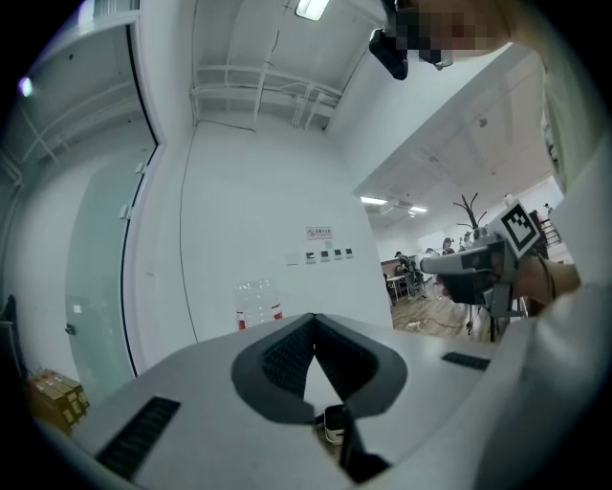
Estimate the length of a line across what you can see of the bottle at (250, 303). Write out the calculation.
Real span ≈ 23.3 cm
Edges: (235, 306), (280, 298)
Span in pixels = √((280 - 235)² + (306 - 298)²) = 46 px
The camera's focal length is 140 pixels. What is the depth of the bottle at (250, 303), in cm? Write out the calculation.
Depth = focal length × real span / span in pixels = 140 × 23.3 / 46 = 70.9 cm
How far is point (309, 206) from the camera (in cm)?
131.1
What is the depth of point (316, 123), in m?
1.837
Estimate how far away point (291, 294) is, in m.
1.026
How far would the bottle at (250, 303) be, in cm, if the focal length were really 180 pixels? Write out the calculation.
Depth = focal length × real span / span in pixels = 180 × 23.3 / 46 = 91.2 cm
